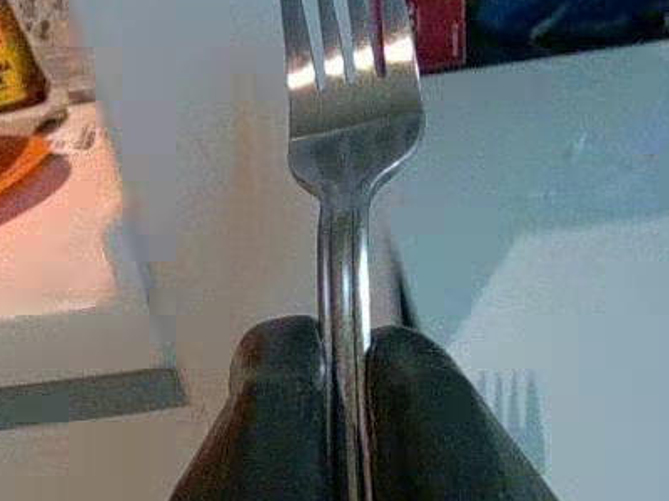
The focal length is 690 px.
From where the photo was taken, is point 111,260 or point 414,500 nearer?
point 414,500

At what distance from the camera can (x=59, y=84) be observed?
56.5 centimetres

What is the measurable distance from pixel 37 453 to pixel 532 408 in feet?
0.75

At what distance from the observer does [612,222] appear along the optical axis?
0.41m

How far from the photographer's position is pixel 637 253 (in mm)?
373

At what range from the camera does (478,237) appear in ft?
1.33

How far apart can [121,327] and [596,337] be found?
0.21 meters

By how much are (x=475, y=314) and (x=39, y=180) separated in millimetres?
268

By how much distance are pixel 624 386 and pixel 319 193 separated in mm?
217

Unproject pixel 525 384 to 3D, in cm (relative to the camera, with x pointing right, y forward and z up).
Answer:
(8.1, 29.3, -5.7)

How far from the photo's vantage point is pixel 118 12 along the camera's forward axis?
0.22 meters

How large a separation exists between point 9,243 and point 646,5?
75.7 centimetres

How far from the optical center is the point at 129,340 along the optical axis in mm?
278

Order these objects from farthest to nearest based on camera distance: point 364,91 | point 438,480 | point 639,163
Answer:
point 639,163 → point 364,91 → point 438,480

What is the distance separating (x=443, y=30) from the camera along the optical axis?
2.495ft

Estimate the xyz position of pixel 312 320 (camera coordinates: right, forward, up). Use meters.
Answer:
(-0.003, 0.098, -0.010)

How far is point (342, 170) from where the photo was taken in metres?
0.12

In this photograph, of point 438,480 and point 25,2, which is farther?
point 25,2

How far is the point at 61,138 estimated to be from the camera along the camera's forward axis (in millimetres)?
488

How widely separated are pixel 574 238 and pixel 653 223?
48 millimetres

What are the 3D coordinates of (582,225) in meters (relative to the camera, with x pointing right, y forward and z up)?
(0.143, 0.406, 0.014)

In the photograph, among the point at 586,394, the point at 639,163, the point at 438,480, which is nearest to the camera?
the point at 438,480

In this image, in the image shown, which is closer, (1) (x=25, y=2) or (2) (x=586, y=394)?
(2) (x=586, y=394)
